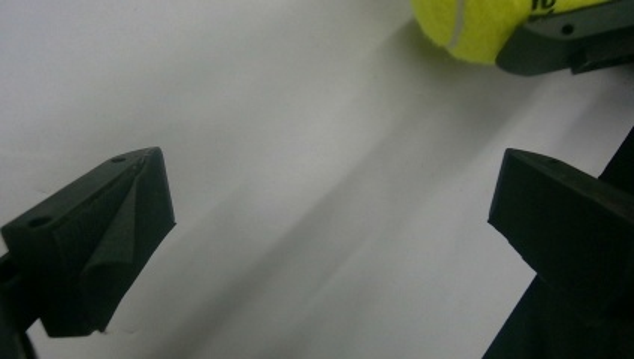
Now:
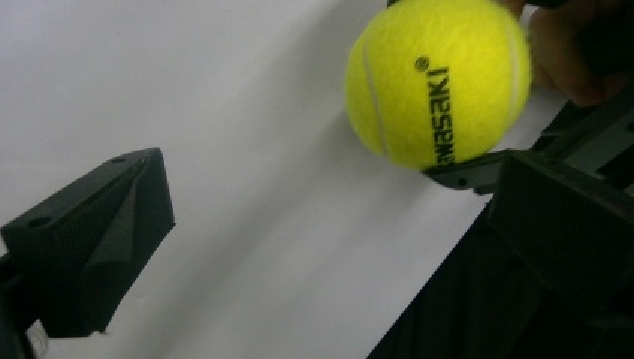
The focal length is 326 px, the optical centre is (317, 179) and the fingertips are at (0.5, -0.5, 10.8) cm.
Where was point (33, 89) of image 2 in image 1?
[33, 66]
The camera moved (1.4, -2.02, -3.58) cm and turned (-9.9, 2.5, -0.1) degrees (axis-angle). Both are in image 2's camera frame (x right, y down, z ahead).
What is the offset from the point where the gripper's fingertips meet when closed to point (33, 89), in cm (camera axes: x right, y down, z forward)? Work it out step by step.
In image 1: (33, 66)
Lens distortion: small
Without the rotation = (33, 66) rotated by (9.9, -2.5, 0.1) degrees = (-18, -9)
Parallax in y = -9 - 89 = -98 px
Pixels from centre = -9 - 179 = -188 px
Depth = (focal length × move down - pixels from centre × move ahead) / parallax = (326 × (-2.02) - (-188) × (-3.58)) / (-98) = (-658.52 - 673.04) / (-98) = -1331.56 / (-98) = 13.6 cm
Right of the camera ≈ -12.0 cm
Down from the camera ≈ -3.8 cm
Offset = (right, down, depth) - fingertips = (-12.0, -3.8, 13.6) - (0.5, -0.5, 10.8) = (-12.5, -3.3, 2.8) cm
If I closed now, would that point be between the fingertips? no
